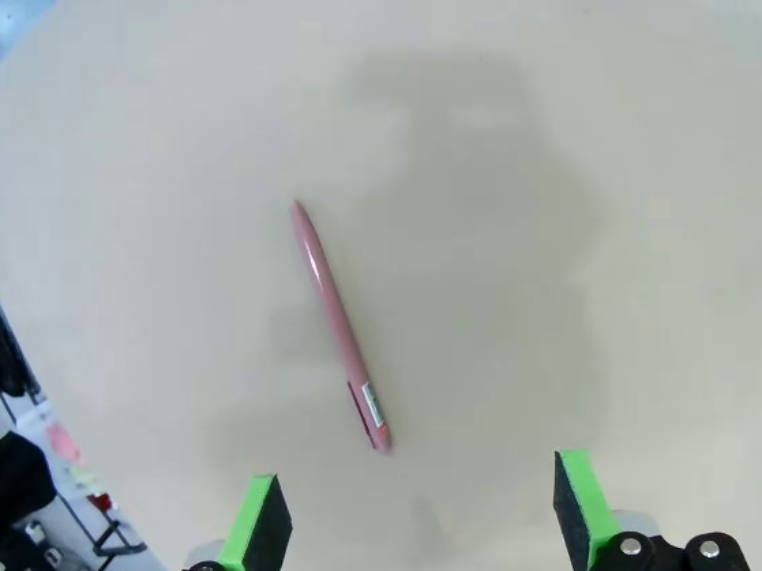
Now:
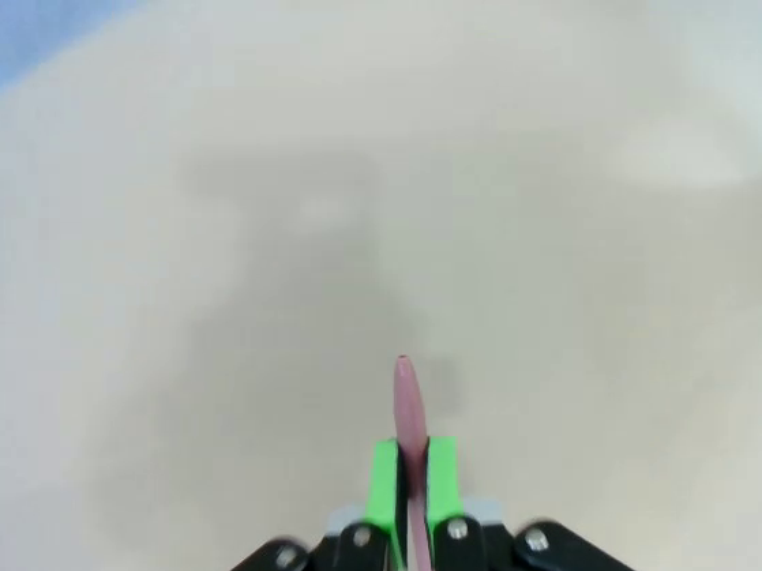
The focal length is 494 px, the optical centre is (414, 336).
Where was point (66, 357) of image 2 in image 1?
[142, 177]
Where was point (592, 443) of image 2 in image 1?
[662, 277]
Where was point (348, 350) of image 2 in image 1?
[397, 153]
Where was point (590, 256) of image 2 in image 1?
[654, 71]
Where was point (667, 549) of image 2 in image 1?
[746, 427]
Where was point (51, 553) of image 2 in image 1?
[122, 367]
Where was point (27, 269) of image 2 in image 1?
[110, 106]
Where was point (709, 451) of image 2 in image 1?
out of view
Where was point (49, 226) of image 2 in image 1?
[128, 68]
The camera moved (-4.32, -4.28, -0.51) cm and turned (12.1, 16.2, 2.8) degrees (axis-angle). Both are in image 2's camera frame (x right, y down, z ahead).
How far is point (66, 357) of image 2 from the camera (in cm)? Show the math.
Match in image 1: (142, 177)
Lens distortion: too large to triangulate
Depth ≈ 19.8 cm
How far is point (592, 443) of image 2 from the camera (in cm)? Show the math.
Match in image 1: (662, 277)
Lens distortion: too large to triangulate
Depth ≈ 25.9 cm
